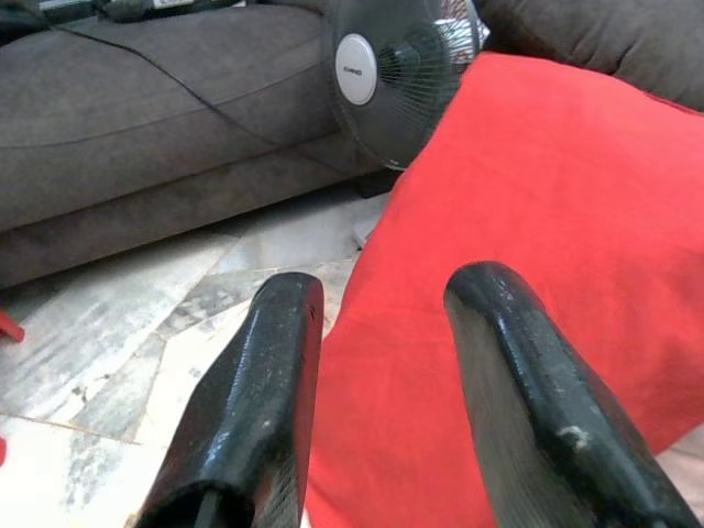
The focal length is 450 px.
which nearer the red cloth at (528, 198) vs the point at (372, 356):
the red cloth at (528, 198)
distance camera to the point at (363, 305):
19.5 in
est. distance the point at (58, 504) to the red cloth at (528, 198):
27.3 in
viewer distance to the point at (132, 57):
29.7 in
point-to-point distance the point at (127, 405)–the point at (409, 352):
20.2 in
